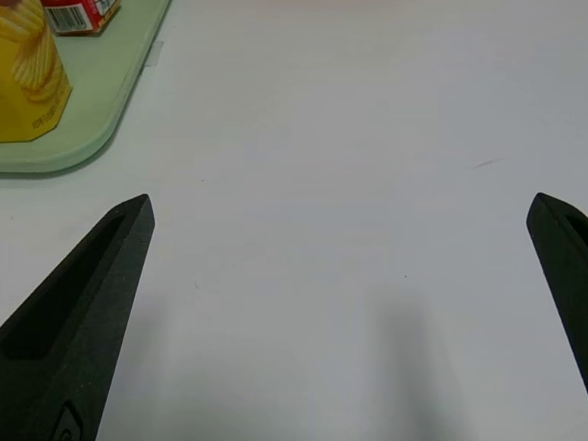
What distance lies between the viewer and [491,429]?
0.530 feet

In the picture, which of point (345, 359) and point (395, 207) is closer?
point (345, 359)

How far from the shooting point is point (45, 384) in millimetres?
72

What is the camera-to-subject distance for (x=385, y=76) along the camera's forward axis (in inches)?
12.27

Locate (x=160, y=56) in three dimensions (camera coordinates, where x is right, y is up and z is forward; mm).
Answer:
(-88, 107, 326)

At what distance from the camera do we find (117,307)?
0.336ft

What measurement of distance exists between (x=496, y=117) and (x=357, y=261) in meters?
0.139

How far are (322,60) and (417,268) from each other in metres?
0.172

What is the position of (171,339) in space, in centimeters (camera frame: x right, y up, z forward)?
(-4.6, -4.5, 18.5)

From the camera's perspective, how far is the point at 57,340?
8.1 cm

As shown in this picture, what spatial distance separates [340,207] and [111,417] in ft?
0.427

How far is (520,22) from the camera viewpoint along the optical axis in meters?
0.364

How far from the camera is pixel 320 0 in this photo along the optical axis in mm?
383

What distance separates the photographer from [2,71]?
0.766 feet

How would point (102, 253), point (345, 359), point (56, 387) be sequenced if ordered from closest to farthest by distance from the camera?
point (56, 387)
point (102, 253)
point (345, 359)

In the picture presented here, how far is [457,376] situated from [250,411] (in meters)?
0.074

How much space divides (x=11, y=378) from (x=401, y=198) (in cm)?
19.2

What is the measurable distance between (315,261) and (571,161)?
15.1 centimetres

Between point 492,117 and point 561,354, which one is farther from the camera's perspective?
point 492,117

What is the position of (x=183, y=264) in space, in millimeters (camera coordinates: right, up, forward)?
(-47, -19, 209)

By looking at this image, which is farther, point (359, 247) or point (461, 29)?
point (461, 29)

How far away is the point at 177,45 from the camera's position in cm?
33.5

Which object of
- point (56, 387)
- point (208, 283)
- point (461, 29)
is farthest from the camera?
point (461, 29)
